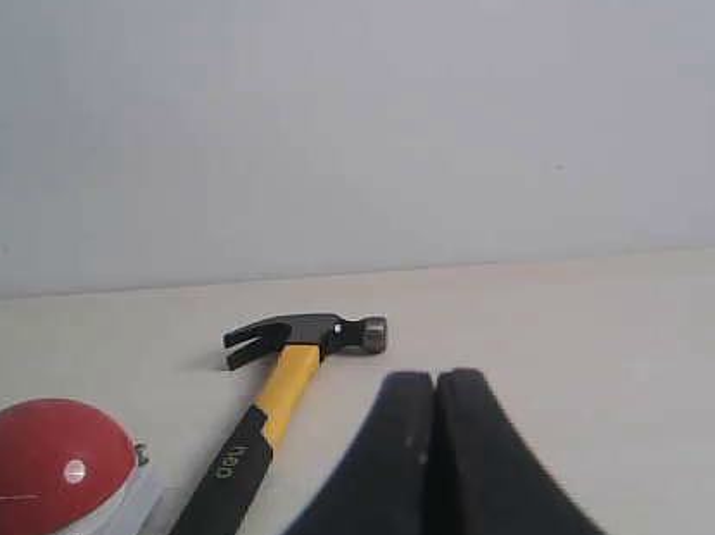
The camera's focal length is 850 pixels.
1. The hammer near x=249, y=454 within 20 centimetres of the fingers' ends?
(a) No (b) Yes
a
